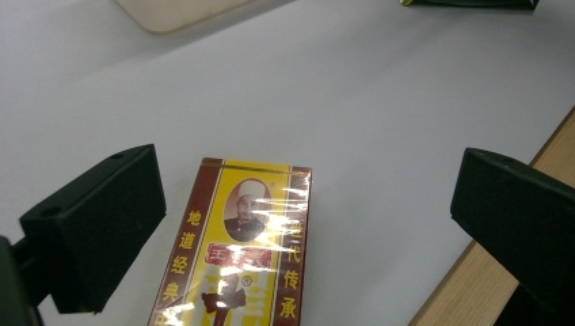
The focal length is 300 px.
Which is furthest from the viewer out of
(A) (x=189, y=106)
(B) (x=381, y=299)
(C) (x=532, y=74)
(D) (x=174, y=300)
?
(C) (x=532, y=74)

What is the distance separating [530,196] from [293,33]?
9.64 inches

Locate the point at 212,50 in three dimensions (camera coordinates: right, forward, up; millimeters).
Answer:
(-64, 251, 96)

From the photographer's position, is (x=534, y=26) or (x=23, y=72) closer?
(x=23, y=72)

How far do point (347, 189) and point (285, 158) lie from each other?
4.3 cm

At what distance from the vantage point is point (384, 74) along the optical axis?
23.8 centimetres

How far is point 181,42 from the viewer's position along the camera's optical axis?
0.848 feet

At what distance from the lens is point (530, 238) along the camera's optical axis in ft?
0.219

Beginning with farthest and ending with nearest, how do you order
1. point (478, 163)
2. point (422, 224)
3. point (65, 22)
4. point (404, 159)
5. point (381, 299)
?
point (65, 22), point (404, 159), point (422, 224), point (381, 299), point (478, 163)

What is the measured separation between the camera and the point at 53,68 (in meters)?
0.236

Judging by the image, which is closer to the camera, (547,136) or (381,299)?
(381,299)

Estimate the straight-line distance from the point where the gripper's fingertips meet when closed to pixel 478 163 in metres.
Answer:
0.053

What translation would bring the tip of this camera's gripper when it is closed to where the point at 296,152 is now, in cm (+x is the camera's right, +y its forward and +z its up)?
(-0.4, 7.9, 0.9)

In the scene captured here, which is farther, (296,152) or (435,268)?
(296,152)

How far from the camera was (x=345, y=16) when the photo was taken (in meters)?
0.287

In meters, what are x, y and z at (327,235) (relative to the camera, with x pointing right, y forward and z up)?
(0.021, 0.158, -0.039)

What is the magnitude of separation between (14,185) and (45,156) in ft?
0.074

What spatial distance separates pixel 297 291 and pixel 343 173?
0.274 feet

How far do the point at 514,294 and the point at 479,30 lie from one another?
0.801 ft

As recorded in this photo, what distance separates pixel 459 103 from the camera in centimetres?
22.0

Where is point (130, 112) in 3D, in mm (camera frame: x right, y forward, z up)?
(-111, 208, 36)

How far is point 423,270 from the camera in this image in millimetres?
149

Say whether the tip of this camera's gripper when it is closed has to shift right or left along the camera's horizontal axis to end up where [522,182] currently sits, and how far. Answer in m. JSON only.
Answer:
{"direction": "right", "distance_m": 0.044}

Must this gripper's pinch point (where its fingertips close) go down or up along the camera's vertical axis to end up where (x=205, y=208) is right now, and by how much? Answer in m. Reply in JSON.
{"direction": "down", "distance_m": 0.019}

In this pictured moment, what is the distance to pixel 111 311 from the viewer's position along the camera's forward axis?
0.135 meters

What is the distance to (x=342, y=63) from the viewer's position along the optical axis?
0.245 metres

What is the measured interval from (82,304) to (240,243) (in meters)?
0.071
